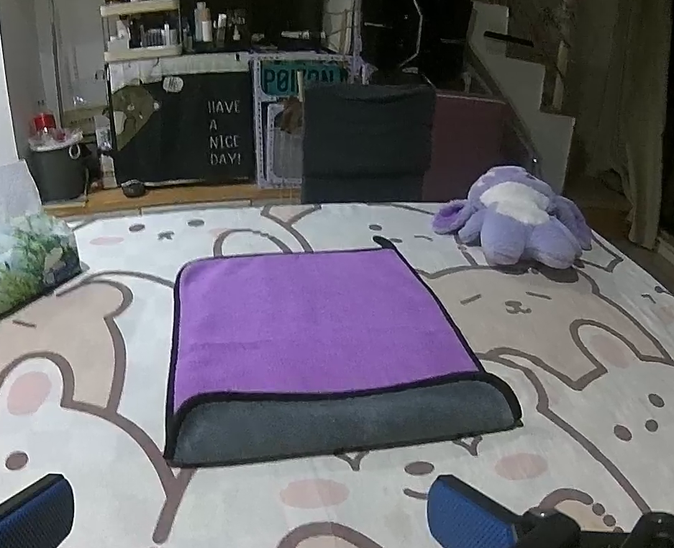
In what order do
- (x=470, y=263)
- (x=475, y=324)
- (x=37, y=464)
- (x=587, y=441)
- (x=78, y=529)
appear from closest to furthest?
(x=78, y=529), (x=37, y=464), (x=587, y=441), (x=475, y=324), (x=470, y=263)

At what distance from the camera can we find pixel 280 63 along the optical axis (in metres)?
2.08

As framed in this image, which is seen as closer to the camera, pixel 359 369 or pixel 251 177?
pixel 359 369

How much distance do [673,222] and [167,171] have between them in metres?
2.79

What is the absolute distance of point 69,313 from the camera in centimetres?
53.3

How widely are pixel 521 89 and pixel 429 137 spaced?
1145 mm

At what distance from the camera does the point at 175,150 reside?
7.206 feet

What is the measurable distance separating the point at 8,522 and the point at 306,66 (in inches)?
87.42

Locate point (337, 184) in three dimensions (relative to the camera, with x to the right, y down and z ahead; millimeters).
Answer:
(4, -244, 1459)

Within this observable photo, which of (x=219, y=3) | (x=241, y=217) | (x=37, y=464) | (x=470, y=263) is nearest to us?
(x=37, y=464)

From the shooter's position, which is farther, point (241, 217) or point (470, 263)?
point (241, 217)

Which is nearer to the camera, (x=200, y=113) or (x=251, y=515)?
(x=251, y=515)

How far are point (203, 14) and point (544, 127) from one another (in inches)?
64.35

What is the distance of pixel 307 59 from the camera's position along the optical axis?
210.6 centimetres

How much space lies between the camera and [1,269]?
19.72 inches

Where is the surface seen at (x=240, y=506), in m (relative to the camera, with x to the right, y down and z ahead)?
(-0.064, 0.160, 0.343)

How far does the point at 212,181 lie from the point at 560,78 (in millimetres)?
1738

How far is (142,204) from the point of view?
7.089 ft

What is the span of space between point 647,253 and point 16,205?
3.09m

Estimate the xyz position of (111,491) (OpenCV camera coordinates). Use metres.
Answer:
(-0.160, 0.154, 0.338)

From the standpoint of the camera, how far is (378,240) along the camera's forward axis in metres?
0.73

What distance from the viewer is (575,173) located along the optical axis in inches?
118.43

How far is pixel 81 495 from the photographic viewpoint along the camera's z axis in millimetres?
330
